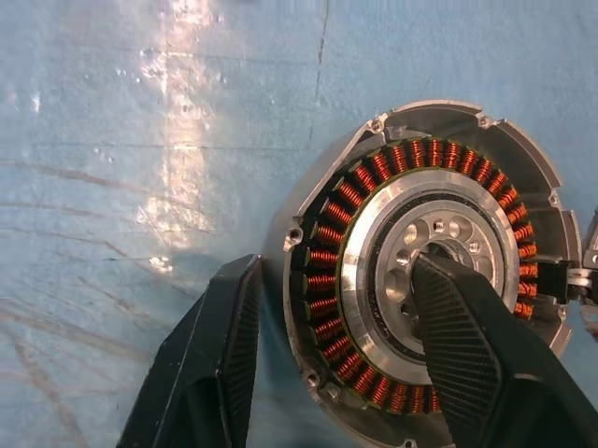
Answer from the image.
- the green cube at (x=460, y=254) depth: Not in this picture.
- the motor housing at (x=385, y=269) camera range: 10 centimetres.
